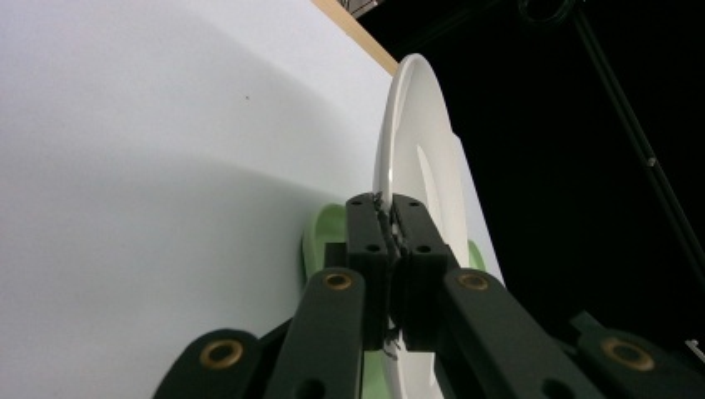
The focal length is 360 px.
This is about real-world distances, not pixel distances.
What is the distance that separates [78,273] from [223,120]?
4.37 inches

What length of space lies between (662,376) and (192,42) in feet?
0.782

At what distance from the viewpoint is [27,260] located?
0.382ft

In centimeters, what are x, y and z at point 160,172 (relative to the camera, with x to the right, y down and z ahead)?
(-8.8, -1.3, 16.5)

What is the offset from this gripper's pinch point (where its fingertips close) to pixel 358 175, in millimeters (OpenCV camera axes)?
(-4, -29, 215)

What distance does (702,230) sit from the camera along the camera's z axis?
806 millimetres

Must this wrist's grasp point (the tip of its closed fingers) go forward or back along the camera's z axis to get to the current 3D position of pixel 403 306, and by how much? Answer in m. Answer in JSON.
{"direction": "back", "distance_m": 0.025}

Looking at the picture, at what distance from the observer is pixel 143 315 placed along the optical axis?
0.460ft

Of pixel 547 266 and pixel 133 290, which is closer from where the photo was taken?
pixel 133 290

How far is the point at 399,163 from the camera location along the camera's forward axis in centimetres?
21.8

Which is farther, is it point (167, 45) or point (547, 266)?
point (547, 266)

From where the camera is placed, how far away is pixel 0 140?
0.396ft

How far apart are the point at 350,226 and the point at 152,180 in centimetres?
11.1

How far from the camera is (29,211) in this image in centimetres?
12.1

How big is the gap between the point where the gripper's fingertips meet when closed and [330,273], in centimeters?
4.1

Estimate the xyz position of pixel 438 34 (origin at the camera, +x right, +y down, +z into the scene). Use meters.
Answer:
(0.260, -0.504, 1.094)

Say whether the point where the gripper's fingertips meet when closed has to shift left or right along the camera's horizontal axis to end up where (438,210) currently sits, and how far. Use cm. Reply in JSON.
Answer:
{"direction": "right", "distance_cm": 5.1}

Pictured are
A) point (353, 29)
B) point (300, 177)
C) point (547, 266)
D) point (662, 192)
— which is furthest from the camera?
point (547, 266)

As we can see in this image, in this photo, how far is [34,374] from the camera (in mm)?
109

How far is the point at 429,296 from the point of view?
3.29 inches

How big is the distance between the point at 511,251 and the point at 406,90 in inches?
37.41

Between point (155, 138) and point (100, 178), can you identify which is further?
point (155, 138)

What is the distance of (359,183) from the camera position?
1.066 ft

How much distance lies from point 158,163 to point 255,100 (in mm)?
90

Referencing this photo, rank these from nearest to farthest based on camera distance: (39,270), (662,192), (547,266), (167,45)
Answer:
1. (39,270)
2. (167,45)
3. (662,192)
4. (547,266)

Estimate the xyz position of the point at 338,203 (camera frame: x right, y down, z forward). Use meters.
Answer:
(-0.011, 0.003, 0.284)

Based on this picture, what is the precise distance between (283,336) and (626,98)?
1084 millimetres
